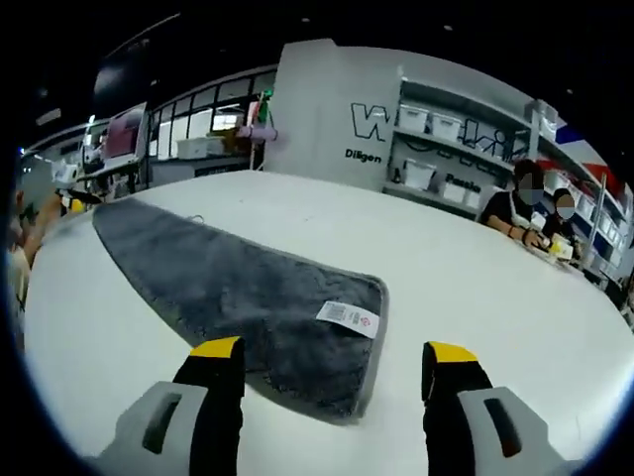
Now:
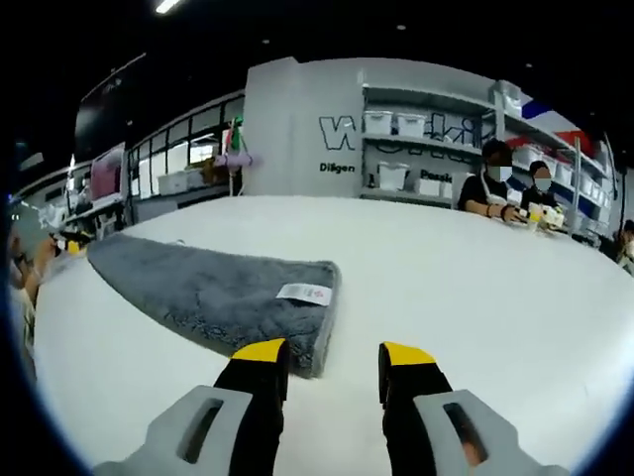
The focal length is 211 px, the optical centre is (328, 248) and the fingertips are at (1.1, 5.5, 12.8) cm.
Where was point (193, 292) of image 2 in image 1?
[213, 293]
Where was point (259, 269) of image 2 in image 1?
[293, 272]
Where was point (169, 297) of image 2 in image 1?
[183, 295]
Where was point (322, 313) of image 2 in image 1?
[368, 348]
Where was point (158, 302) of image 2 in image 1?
[170, 301]
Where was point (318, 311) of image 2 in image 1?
[364, 345]
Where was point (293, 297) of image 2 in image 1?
[336, 322]
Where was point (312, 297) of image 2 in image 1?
[358, 324]
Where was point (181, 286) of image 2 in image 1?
[198, 281]
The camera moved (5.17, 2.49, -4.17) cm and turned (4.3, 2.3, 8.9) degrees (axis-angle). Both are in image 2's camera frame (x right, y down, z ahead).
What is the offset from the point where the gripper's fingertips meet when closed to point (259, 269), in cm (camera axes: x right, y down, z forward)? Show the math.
Match in image 1: (293, 272)
Lens distortion: too large to triangulate
Depth ≈ 26.7 cm
Right of the camera ≈ -9.2 cm
Down from the camera ≈ 2.8 cm
Offset = (right, down, depth) - fingertips = (-9.2, 2.8, 26.7) - (1.1, 5.5, 12.8) = (-10.3, -2.7, 13.9) cm
Is that point where the fingertips would close? no
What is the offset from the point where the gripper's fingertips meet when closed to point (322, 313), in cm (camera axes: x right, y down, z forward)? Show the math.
Match in image 1: (368, 348)
Lens distortion: too large to triangulate
Depth ≈ 18.6 cm
Right of the camera ≈ -0.6 cm
Down from the camera ≈ 6.0 cm
Offset = (right, down, depth) - fingertips = (-0.6, 6.0, 18.6) - (1.1, 5.5, 12.8) = (-1.7, 0.5, 5.8) cm
Is that point where the fingertips would close? no
